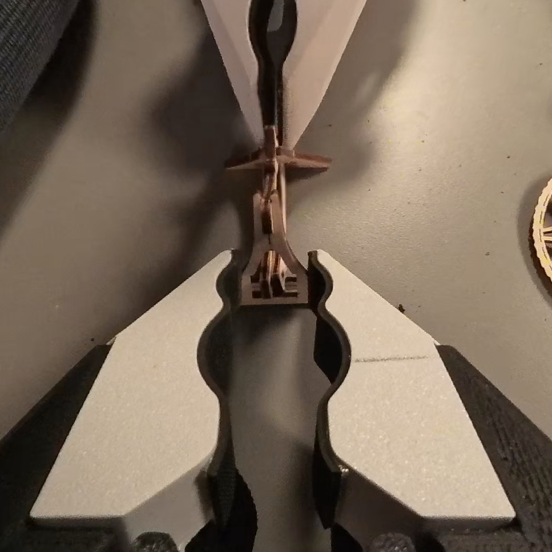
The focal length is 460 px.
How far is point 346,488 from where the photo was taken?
68 mm

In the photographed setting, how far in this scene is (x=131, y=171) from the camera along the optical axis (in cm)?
18.3

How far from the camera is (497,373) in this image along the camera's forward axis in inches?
5.58

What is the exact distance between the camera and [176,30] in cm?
20.9

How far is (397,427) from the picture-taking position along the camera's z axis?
7.6 cm
